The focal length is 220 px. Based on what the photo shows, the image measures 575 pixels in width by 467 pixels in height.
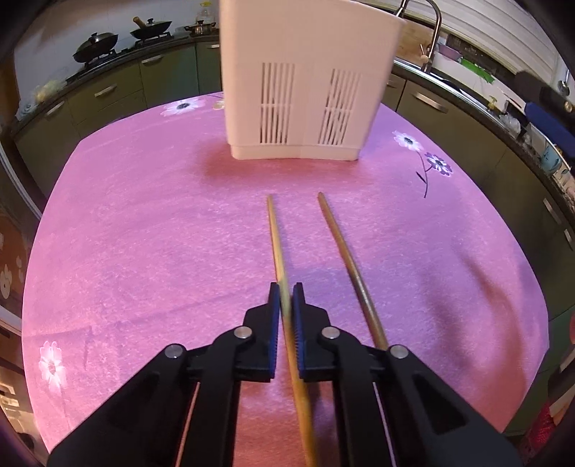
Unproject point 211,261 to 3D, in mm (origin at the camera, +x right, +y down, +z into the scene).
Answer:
(-48, 17, 139)

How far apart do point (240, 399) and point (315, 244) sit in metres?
0.111

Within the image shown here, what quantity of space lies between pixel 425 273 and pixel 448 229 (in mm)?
72

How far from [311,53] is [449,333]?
228 mm

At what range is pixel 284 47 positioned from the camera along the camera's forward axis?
0.372 ft

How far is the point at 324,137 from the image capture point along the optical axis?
0.617 feet

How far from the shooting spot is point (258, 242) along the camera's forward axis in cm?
15.1

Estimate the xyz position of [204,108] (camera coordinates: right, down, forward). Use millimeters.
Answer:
(-121, -193, 277)

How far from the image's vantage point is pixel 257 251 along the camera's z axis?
0.481 ft

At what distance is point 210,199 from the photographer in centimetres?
17.0

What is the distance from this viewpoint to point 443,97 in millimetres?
459

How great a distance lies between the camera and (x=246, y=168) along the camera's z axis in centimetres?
19.6

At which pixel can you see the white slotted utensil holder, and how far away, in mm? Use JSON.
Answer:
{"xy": [306, 82], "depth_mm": 140}

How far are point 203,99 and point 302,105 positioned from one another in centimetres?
24.2

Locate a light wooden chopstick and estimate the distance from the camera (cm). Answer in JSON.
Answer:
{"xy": [276, 234], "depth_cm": 15.2}

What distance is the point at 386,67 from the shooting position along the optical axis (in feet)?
0.411

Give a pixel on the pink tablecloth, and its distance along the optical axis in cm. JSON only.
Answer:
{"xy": [144, 234], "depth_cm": 14.5}

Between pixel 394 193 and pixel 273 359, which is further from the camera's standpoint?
pixel 394 193

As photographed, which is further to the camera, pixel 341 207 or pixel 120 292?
pixel 341 207

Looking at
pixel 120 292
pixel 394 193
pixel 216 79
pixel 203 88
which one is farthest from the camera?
pixel 203 88
